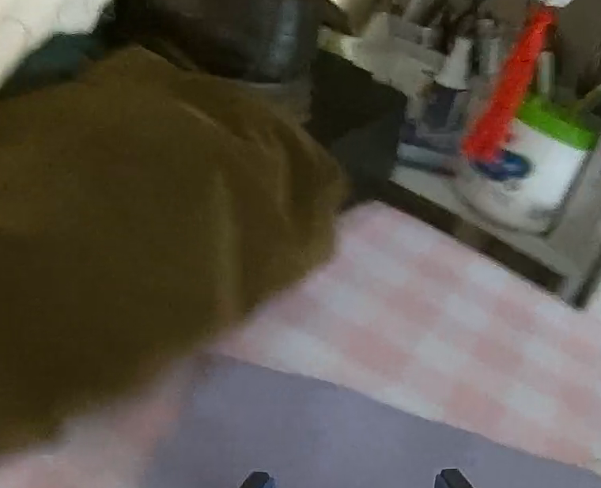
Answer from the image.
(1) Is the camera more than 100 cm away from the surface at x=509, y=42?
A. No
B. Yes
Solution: A.
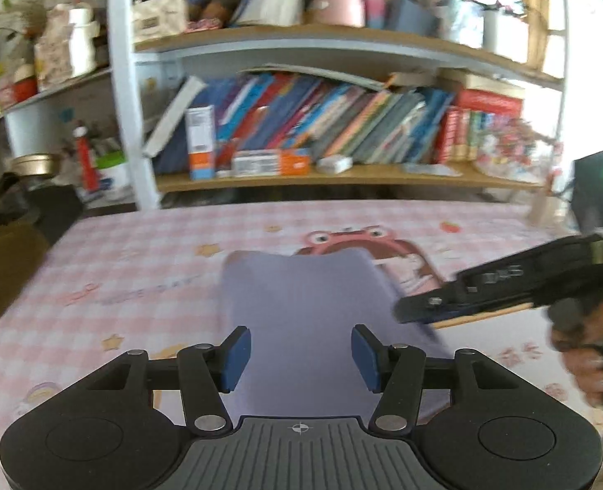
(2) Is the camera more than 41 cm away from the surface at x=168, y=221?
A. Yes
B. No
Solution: A.
